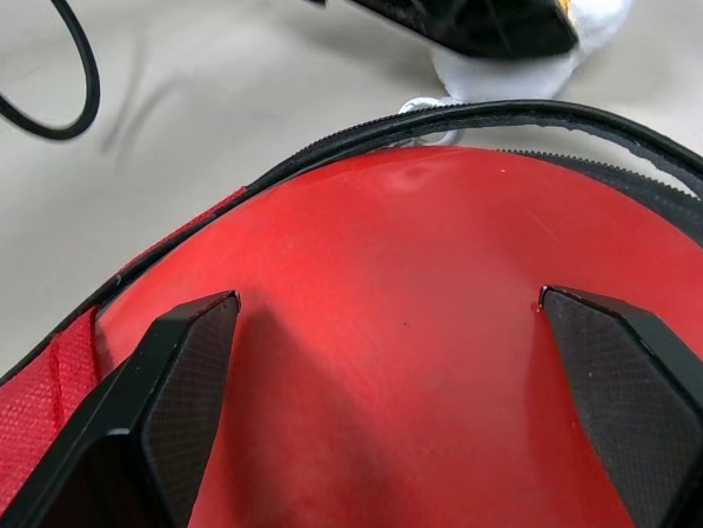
Operator: Guess how far the paddle seen at x=415, y=338 is from the lens. Use inches.
Robot: 4.0 inches.
Operator: Q: distance between the paddle seen at x=415, y=338 and the point at x=267, y=442? Use inches.
Robot: 1.5 inches.
Operator: Tell me how far into the scene the point at x=529, y=329 sits, measured from the camera. Use inches.
Robot: 4.1 inches.
